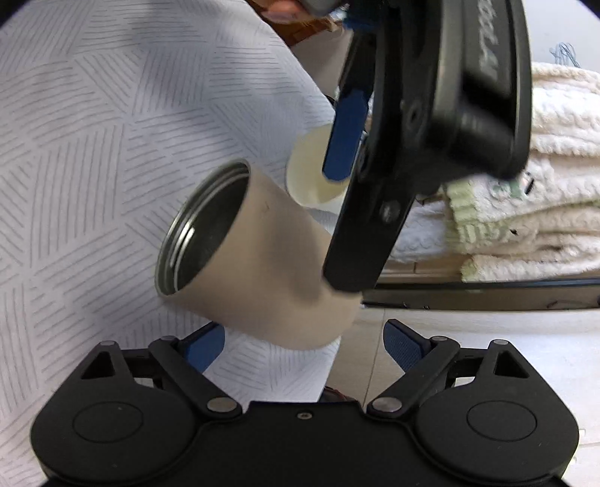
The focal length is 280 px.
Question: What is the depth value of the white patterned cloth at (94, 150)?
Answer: 10.9 centimetres

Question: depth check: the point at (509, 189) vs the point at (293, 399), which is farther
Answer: the point at (509, 189)

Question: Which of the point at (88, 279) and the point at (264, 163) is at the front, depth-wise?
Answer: the point at (88, 279)

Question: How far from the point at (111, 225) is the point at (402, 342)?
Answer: 15.5 centimetres

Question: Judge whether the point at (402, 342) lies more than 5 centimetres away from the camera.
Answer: yep

